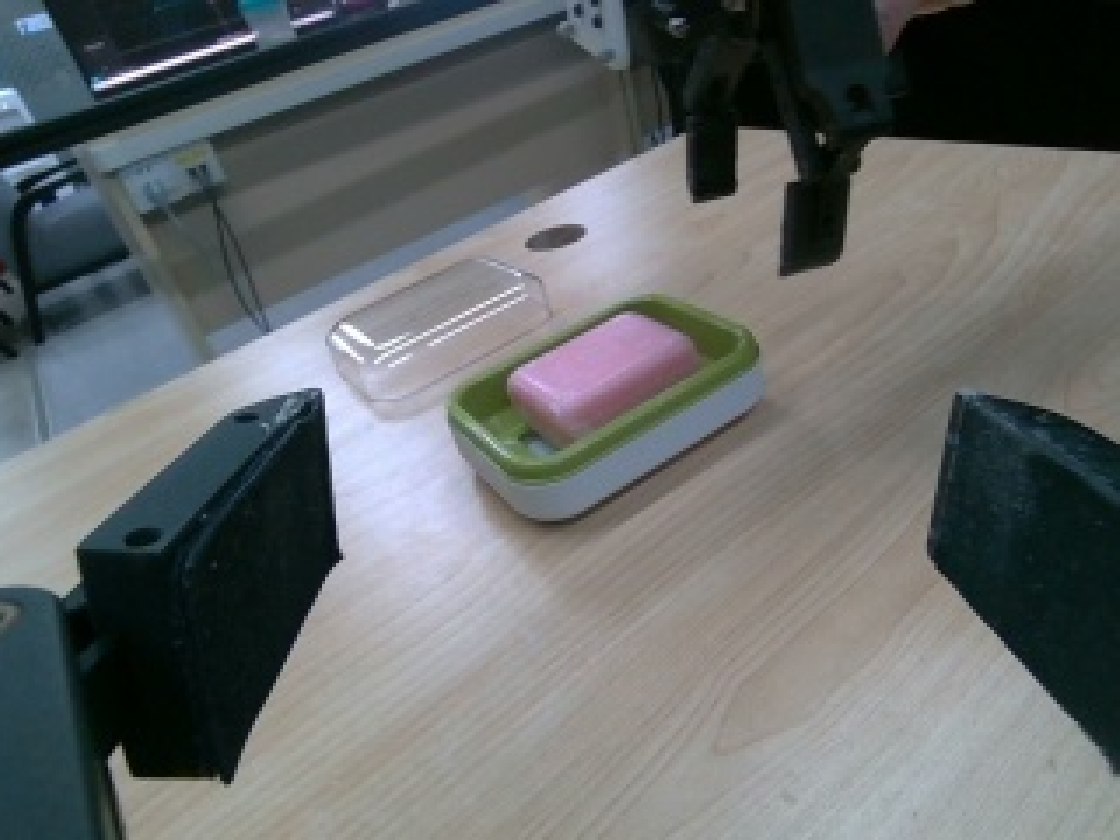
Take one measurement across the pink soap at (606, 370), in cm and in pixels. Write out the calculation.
Actual span ≈ 8.0 cm
Opposite edges: (525, 417), (677, 330)
Span in the image = √((677 - 525)² + (417 - 330)²) = 175 px
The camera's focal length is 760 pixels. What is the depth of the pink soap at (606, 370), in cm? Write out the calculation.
Distance from the camera = focal length · actual span / span in the image = 760 · 8.0 / 175 = 34.7 cm
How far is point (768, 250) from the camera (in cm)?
48.2
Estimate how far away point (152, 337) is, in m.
2.32
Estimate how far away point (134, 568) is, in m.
0.06
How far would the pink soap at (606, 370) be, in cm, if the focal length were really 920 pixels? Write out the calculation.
Distance from the camera = focal length · actual span / span in the image = 920 · 8.0 / 175 = 42.1 cm
